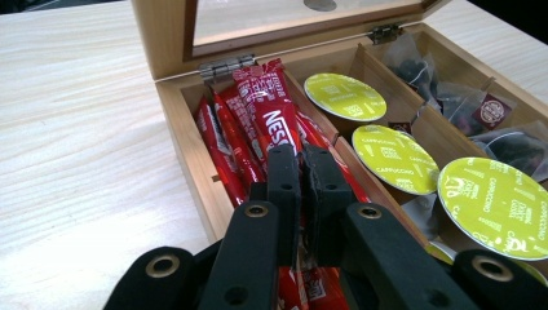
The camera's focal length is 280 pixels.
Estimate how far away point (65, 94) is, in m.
0.258
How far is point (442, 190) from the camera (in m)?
0.134
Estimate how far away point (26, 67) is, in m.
0.276
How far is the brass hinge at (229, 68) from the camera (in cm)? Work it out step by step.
True size ≈ 3.4 cm
Edge pixels: (200, 75), (252, 64)
Apparent size = √((252 - 200)² + (75 - 64)²) = 53 px
Distance = focal length × true size / apparent size = 280 × 3.4 / 53 = 18.0 cm
